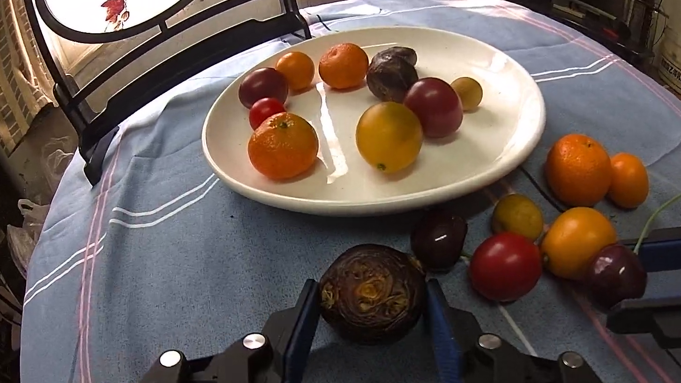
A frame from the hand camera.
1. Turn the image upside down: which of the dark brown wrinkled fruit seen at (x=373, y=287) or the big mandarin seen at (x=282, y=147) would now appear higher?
the dark brown wrinkled fruit
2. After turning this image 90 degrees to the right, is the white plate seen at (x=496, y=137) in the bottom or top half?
bottom
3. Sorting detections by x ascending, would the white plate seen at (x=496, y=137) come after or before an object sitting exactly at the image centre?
after
